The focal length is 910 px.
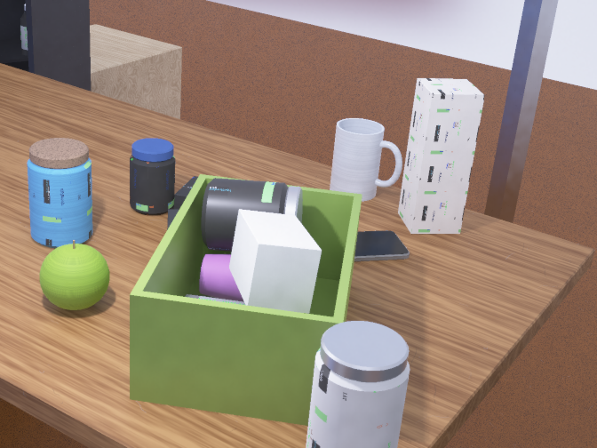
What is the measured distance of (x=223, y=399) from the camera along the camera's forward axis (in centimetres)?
88.3

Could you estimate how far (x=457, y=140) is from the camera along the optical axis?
1233 millimetres

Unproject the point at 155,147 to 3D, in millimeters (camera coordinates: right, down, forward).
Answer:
(-197, -106, 1247)

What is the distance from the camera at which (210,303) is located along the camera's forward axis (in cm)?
84.3

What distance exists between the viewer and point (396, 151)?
1.344 m

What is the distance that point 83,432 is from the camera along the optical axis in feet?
2.845

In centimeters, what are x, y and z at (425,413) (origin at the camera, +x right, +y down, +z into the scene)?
(12.8, 19.1, 91.7)

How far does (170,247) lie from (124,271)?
19.5 centimetres

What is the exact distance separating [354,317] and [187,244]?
215mm

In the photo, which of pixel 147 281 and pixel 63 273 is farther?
pixel 63 273

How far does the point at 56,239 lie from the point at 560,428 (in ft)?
5.537

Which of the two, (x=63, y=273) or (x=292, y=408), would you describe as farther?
(x=63, y=273)

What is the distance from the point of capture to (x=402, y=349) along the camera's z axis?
75.3 cm

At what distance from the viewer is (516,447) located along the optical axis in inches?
91.55

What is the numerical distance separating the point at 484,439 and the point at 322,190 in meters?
1.449

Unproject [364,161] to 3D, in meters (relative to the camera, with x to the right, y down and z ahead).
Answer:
(0.098, -0.093, 1.346)

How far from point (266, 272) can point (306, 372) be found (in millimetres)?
107

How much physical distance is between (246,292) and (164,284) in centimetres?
9.3

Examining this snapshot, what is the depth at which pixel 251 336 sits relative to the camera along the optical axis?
848mm

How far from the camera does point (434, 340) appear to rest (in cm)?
104.3
